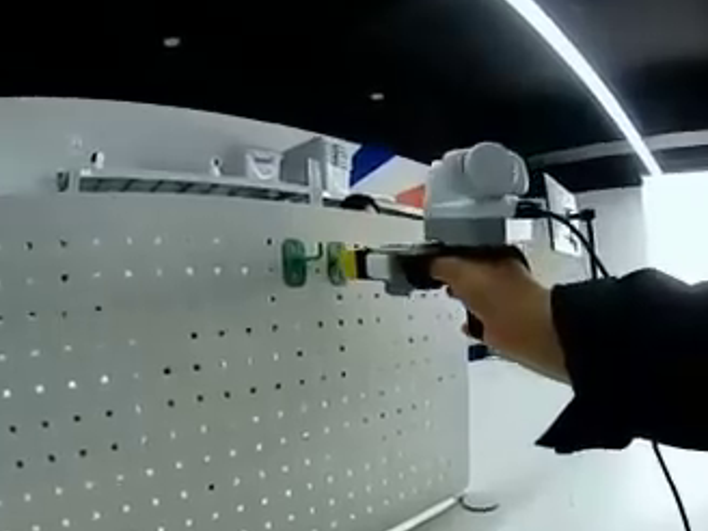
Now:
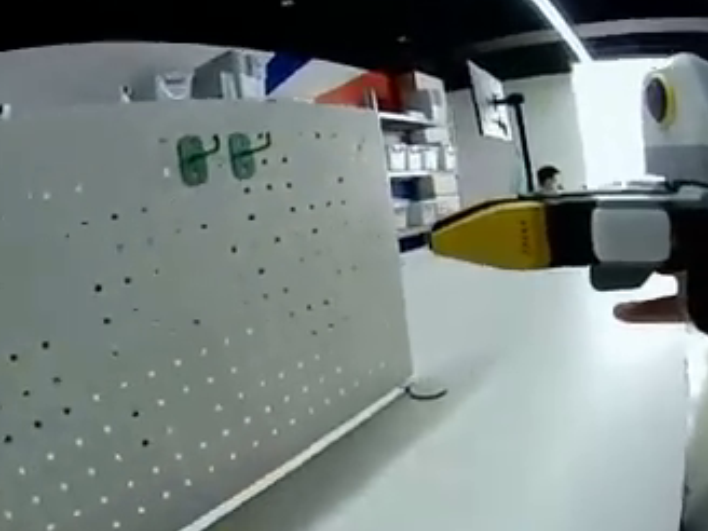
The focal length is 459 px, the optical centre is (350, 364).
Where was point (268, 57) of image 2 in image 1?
[354, 149]
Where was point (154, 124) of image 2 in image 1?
[263, 222]
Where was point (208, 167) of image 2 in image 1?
[307, 271]
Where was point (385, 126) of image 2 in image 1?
hidden
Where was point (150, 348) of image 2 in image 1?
[233, 430]
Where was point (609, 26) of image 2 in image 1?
[679, 138]
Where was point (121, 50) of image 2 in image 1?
[215, 121]
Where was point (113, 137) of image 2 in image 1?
[225, 229]
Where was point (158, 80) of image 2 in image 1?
[248, 158]
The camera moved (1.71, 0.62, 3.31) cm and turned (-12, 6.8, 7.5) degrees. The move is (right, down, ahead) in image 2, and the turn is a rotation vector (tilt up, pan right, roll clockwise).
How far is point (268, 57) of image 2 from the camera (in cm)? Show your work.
Same point in image 1: (354, 149)
Lens distortion: too large to triangulate
Depth ≈ 335.0 cm
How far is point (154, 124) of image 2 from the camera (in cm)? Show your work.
Same point in image 1: (263, 222)
Lens distortion: too large to triangulate
Depth ≈ 30.4 cm
